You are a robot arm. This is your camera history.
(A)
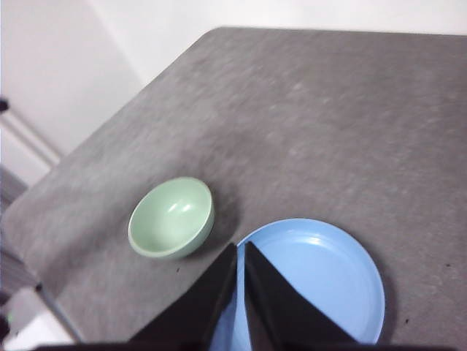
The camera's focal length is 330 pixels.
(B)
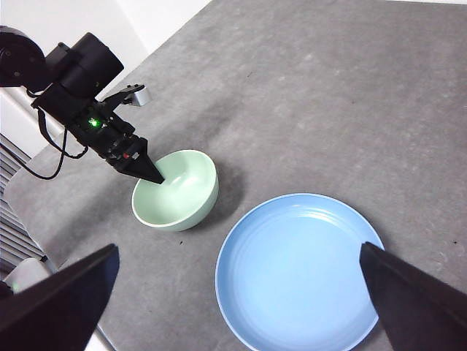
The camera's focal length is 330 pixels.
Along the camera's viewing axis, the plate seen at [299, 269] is 39.3 centimetres out.
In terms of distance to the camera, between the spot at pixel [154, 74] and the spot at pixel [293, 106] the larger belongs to the spot at pixel [154, 74].
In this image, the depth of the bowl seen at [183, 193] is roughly 51.9 centimetres.
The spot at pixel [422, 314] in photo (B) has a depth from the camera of 8.7 centimetres.
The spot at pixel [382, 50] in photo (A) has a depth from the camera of 63.8 centimetres.
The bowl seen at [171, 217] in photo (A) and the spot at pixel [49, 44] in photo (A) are 93.3 centimetres apart.
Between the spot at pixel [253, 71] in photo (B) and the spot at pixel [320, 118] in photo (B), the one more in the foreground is the spot at pixel [320, 118] in photo (B).
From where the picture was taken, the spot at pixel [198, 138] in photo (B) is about 59.9 centimetres away.
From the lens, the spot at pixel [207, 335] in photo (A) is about 6.9 centimetres away.
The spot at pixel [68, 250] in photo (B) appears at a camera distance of 54.3 centimetres.
